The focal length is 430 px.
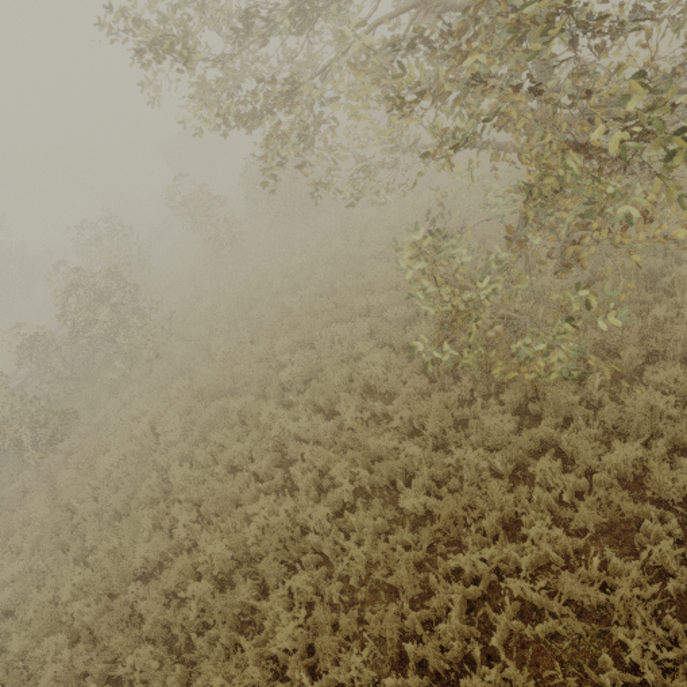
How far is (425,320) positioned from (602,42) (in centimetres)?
567

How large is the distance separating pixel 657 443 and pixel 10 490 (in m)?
14.8

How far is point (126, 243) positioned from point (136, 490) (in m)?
14.8

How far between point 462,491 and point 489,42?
6.01 meters

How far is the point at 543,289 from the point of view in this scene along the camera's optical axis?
9641 mm

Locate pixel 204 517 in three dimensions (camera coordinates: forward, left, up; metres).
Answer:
(8.54, 2.79, -3.44)

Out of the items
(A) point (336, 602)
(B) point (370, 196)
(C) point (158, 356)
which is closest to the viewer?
(A) point (336, 602)

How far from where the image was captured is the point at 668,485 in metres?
5.52

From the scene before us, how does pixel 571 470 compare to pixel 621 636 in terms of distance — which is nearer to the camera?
pixel 621 636

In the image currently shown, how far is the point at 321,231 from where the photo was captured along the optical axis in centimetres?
1832

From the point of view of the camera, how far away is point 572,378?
6066mm

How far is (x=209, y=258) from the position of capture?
823 inches

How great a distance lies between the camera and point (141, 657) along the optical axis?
6.71m

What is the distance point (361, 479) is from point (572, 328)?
13.5ft

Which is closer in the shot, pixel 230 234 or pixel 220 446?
pixel 220 446

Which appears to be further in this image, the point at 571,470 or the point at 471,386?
the point at 471,386

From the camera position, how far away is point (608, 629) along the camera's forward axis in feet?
16.7

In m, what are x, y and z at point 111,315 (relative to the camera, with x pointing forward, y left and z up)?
(13.56, 7.60, 0.95)

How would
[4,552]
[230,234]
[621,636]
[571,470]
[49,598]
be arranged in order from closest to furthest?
[621,636], [571,470], [49,598], [4,552], [230,234]

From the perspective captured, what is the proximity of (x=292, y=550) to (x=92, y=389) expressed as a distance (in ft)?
34.9

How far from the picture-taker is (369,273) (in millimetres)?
12743

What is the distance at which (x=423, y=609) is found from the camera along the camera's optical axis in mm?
5835
